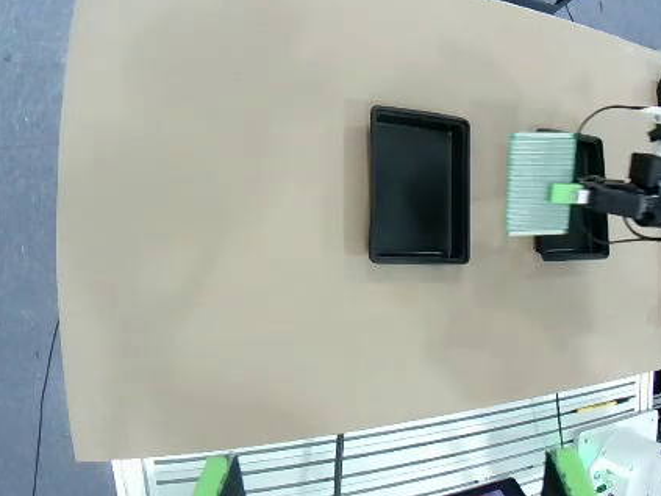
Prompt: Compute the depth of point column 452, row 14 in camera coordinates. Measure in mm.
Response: around 738 mm

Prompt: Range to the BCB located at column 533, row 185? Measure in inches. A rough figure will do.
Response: around 24 in

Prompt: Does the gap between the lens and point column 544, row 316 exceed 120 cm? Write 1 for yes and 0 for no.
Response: 0

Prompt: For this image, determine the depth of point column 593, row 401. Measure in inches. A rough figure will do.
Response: around 39 in

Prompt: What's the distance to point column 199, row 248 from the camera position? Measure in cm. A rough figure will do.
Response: around 61 cm

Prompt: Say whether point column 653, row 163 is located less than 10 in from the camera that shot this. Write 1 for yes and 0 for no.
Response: 0

